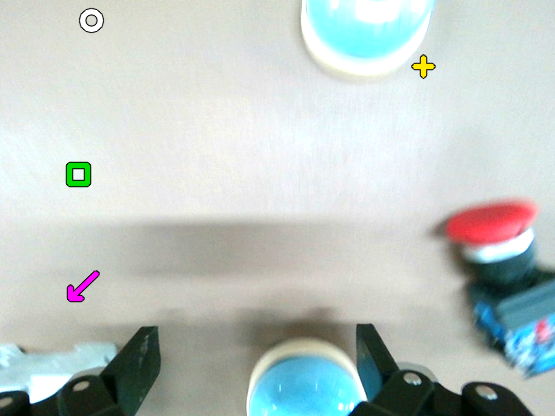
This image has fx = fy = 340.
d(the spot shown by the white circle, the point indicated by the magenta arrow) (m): 0.15
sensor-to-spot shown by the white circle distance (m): 0.18
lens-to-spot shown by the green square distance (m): 0.18
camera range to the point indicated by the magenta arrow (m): 0.19
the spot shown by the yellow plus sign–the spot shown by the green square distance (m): 0.19
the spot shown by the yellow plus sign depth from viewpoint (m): 0.18
